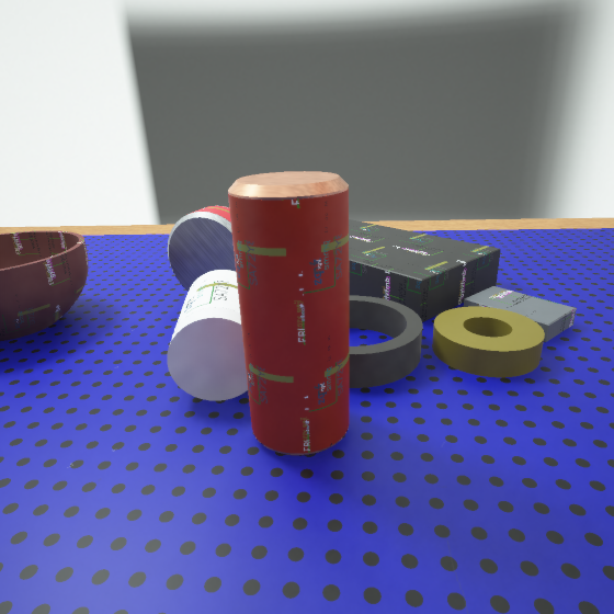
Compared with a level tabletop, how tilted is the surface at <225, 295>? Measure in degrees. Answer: 14 degrees
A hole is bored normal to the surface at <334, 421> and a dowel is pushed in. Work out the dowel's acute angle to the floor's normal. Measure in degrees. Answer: 90 degrees
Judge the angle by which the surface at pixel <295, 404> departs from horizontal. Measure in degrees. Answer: 90 degrees
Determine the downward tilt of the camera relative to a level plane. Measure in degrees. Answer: 23 degrees
